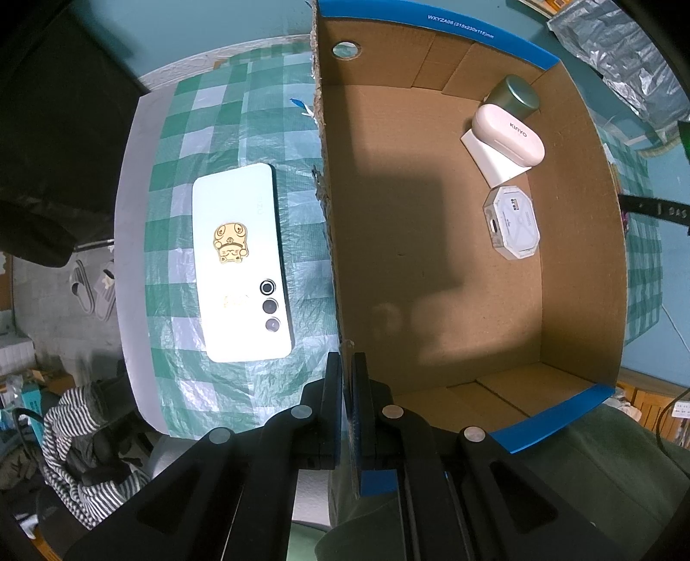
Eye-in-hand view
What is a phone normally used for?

Calls and messages

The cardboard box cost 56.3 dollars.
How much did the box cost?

56.3 dollars

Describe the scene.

A black gripper is over a table with a green and white checked cloth. A white phone lies face down on the left, beside an open cardboard box with blue edges. Inside the box are a pink case, a green cylinder and some small white objects.

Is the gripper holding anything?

No, nothing

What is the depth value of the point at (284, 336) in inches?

8.1 inches.

